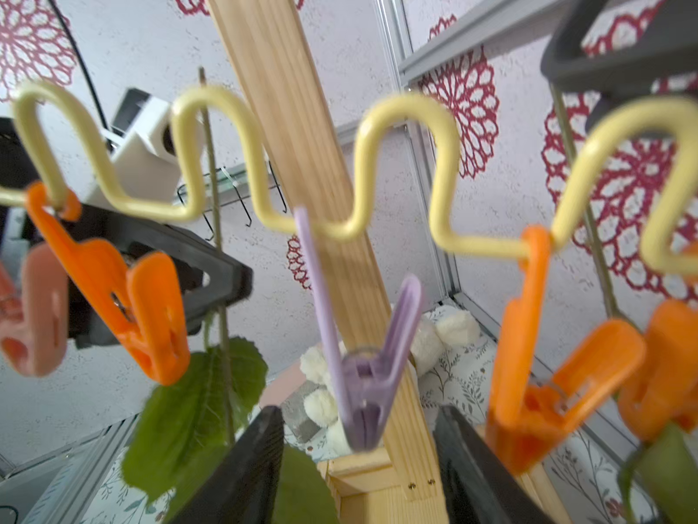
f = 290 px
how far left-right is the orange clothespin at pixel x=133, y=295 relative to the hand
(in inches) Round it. Left 3 in
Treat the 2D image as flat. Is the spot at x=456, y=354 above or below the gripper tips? Above
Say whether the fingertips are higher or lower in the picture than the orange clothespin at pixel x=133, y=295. Lower
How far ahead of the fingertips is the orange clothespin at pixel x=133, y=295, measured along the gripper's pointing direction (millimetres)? 15 mm
